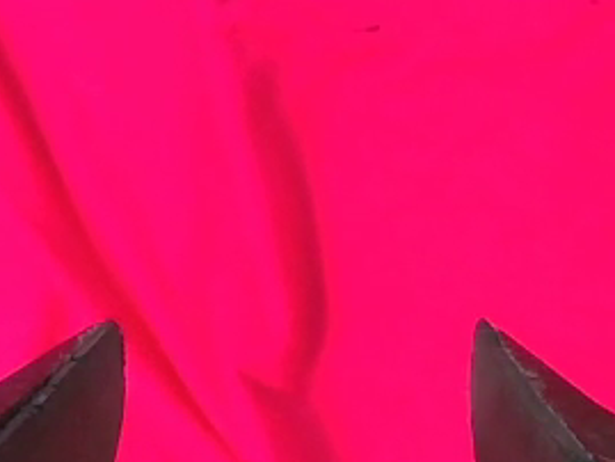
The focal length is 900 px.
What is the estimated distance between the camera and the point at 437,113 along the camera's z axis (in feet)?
0.978

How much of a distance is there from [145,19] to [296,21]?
0.198 ft

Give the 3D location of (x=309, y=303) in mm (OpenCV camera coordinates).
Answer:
(1, 25, 310)

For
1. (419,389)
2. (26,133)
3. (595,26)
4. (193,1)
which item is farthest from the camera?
(26,133)

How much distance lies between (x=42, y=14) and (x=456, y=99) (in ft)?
0.550

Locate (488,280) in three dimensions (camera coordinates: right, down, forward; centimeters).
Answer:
(5.9, 1.6, 29.3)

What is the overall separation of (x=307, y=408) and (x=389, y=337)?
1.51 inches

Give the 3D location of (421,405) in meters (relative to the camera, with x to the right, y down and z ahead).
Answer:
(0.038, 0.059, 0.302)

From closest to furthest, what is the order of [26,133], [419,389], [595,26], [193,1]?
[595,26]
[419,389]
[193,1]
[26,133]

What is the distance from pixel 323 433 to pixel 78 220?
0.123 meters

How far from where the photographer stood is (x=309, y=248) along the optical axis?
310 mm

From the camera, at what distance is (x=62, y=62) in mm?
348

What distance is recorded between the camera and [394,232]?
0.304 m

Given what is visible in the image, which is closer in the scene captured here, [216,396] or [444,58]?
[444,58]

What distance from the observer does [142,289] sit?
0.333m

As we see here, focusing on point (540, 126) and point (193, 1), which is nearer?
point (540, 126)

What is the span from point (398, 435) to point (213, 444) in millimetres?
69

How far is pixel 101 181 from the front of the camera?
341 millimetres

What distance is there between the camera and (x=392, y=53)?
0.992 feet

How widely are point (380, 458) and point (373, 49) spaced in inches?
5.48

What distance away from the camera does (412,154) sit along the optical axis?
0.301 metres

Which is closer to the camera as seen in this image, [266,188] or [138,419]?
[266,188]

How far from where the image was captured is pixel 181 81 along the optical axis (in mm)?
327
